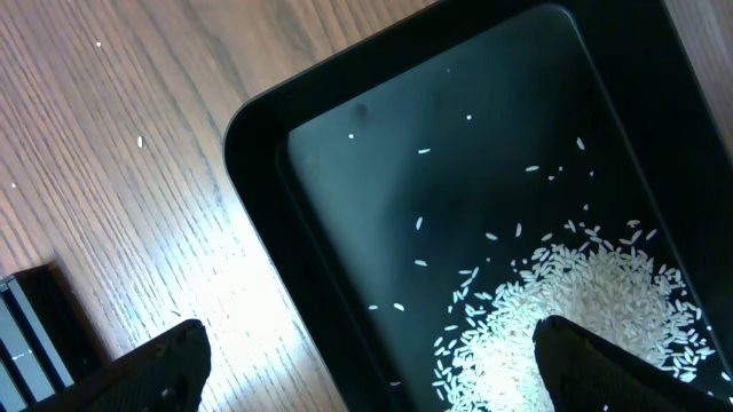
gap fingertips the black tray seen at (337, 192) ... 10.9 cm
